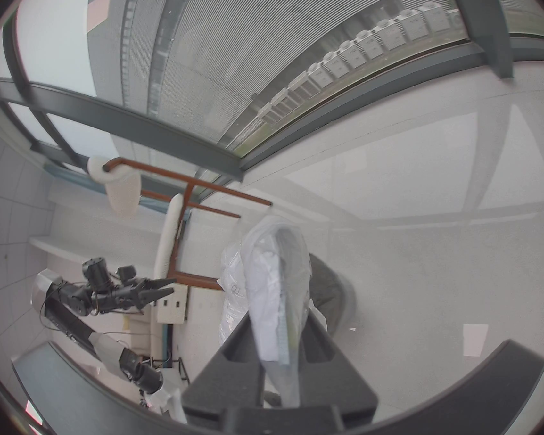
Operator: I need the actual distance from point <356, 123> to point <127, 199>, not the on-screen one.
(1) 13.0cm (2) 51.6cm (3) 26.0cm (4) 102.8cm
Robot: 4
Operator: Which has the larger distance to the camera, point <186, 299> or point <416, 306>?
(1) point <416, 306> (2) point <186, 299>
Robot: 2
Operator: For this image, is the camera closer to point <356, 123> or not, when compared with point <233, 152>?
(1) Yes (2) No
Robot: 1
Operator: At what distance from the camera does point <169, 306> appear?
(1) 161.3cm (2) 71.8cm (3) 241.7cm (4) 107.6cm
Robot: 1
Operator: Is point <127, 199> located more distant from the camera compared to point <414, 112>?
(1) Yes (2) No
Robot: 1
